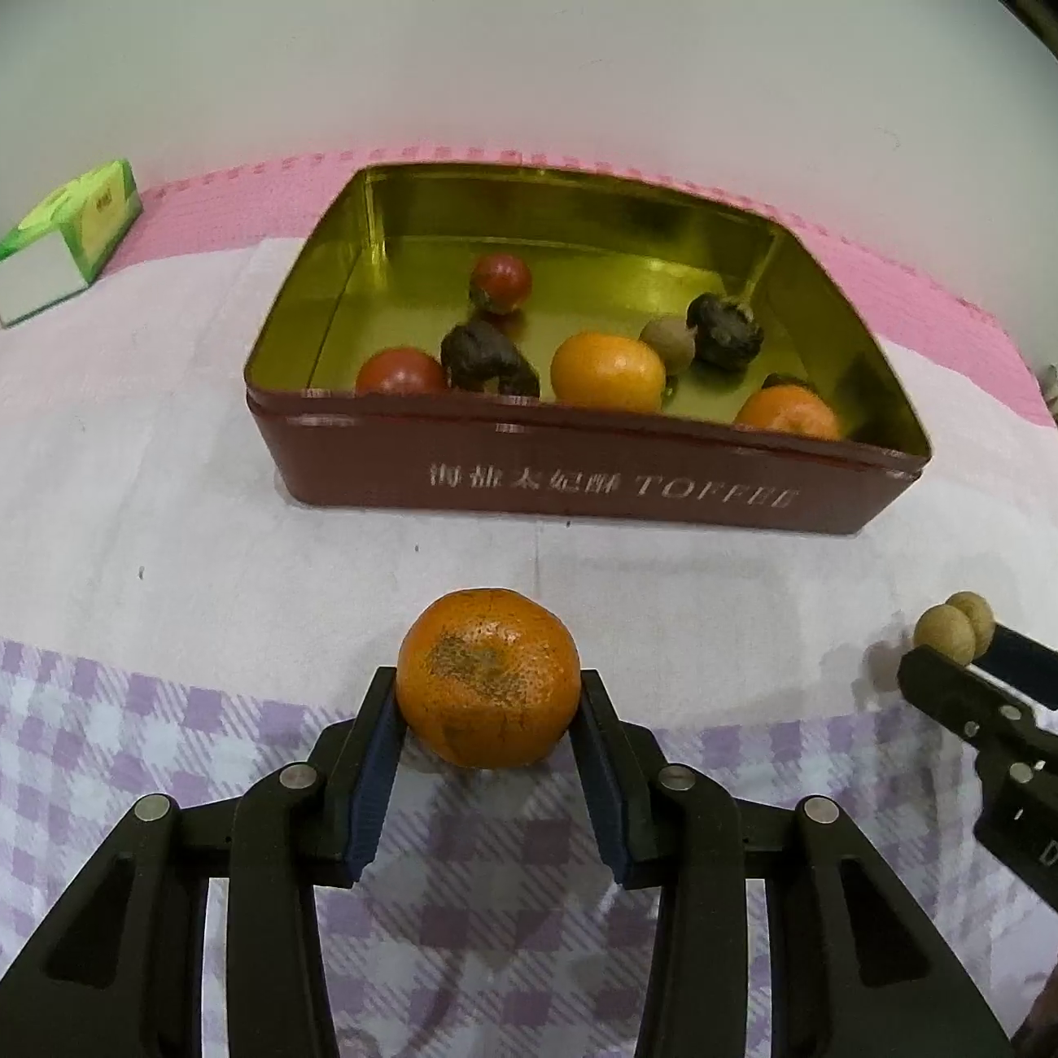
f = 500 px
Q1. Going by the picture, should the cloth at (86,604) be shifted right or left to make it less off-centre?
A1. Right

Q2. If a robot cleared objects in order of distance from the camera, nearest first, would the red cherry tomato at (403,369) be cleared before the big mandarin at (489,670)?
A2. No

